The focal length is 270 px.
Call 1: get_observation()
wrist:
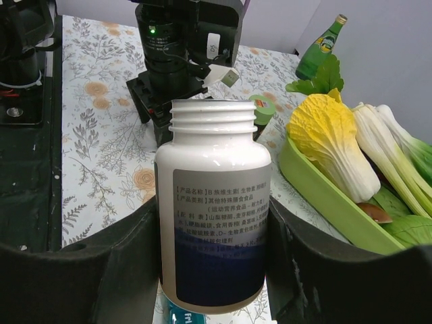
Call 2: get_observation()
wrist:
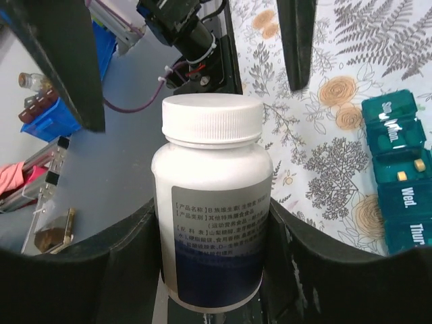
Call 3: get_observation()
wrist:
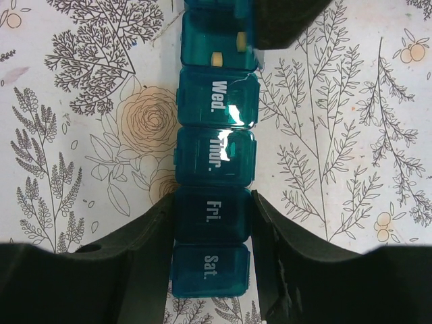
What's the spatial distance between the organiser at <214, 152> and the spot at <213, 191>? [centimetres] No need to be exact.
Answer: 2 cm
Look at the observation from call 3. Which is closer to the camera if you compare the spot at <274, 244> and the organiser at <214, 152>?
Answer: the spot at <274, 244>
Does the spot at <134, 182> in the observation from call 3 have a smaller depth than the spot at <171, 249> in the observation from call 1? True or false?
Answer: false
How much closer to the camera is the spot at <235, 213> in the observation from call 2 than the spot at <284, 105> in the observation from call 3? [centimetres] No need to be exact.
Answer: 6 cm
